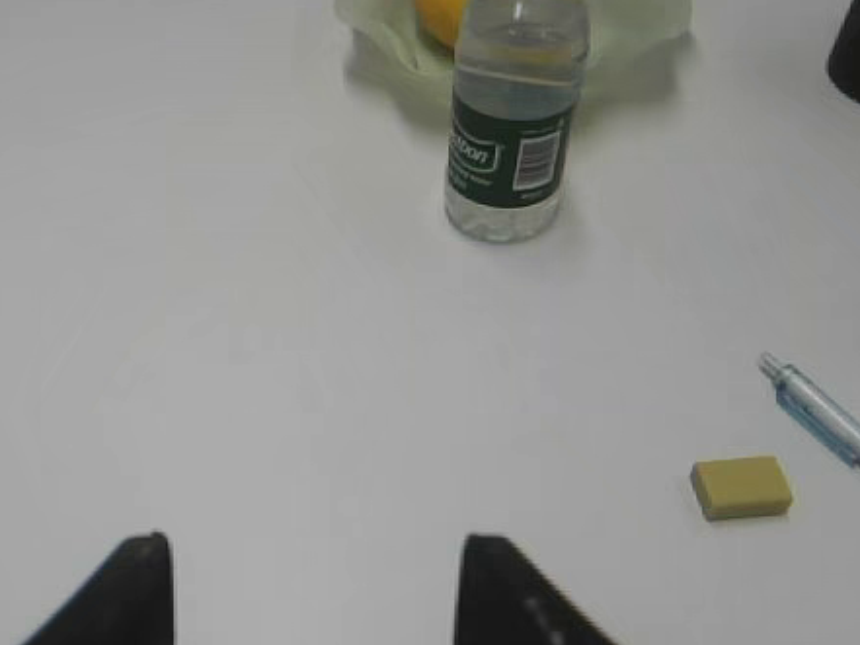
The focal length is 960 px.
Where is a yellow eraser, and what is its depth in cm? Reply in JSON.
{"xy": [747, 488], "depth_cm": 38.0}
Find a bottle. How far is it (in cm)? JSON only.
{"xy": [521, 45], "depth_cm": 41.5}
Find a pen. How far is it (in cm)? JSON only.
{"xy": [800, 396], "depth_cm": 41.0}
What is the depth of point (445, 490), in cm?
39.8
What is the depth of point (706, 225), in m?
0.49
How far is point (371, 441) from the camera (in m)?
0.42
